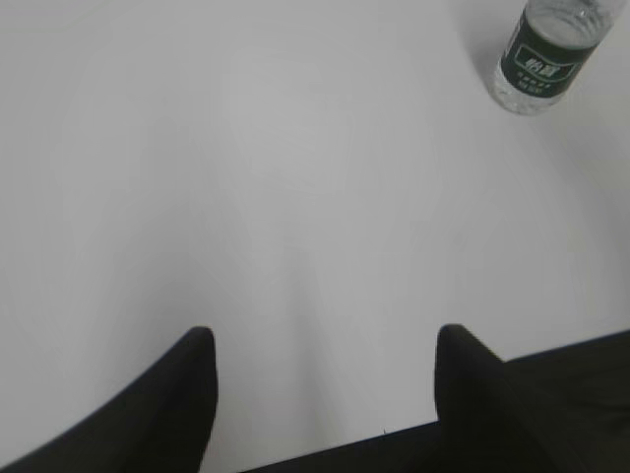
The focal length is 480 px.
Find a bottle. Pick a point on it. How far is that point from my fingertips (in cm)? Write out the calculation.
Where the fingertips would meet: at (326, 363), depth: about 12.0 cm
Bottle: at (543, 54), depth: about 34.5 cm
Ahead = object depth - fingertip depth = 34.5 - 12.0 = 22.5 cm
Right of the fingertips: about 15.9 cm
Down from the fingertips: about -15.2 cm
Straight-line distance = sqrt(ahead^2 + right^2 + down^2) = sqrt(22.5^2 + 15.9^2 + (-15.2)^2) = 31.5 cm
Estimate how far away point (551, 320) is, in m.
0.34
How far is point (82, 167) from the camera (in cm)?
40.4
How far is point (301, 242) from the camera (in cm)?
36.9
